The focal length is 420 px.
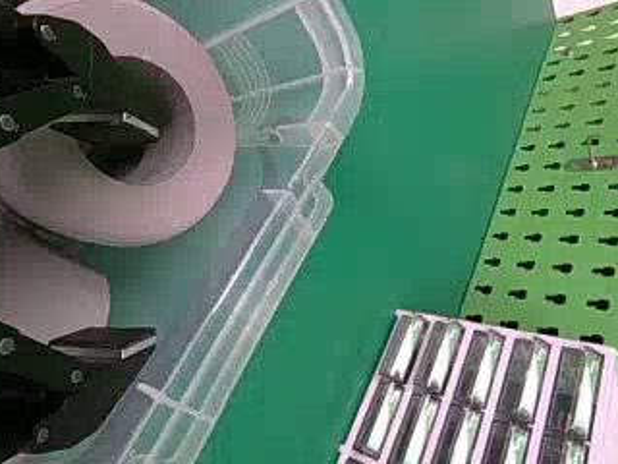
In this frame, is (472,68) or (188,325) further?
(472,68)

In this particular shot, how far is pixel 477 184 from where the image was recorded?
0.644m

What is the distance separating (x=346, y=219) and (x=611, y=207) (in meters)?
0.422

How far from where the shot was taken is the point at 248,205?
19.8 cm

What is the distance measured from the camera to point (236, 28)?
0.741ft

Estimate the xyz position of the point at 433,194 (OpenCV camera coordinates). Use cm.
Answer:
(16.6, -5.0, 54.8)

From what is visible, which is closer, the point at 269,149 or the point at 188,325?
the point at 188,325

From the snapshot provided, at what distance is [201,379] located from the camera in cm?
15.8

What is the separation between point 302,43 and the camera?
0.685 feet

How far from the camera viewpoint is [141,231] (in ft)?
0.605

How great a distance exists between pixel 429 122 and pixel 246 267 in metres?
0.438

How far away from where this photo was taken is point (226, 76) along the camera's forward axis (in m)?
0.257

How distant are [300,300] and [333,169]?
131 millimetres

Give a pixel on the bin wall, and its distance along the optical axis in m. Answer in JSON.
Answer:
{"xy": [248, 323], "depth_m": 0.173}

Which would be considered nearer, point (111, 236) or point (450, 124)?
point (111, 236)

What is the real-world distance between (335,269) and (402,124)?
7.89 inches

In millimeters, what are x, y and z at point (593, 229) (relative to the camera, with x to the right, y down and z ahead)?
(406, -4, 565)

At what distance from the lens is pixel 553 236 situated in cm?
59.5

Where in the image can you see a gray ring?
(213, 124)
